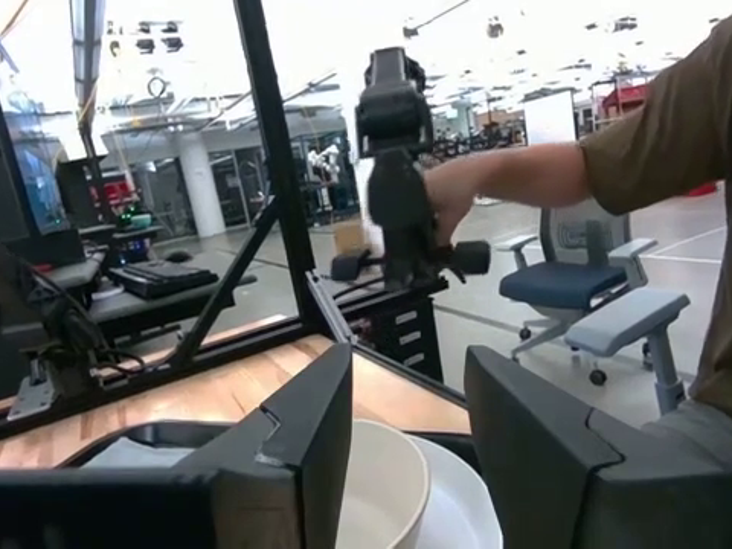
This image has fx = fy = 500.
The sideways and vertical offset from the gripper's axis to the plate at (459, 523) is 5.7 centimetres to the right and 22.6 centimetres down.
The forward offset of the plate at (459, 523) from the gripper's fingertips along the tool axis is 17.1 centimetres.
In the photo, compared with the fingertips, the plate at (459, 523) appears lower.
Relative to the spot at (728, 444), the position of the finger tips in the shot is higher.
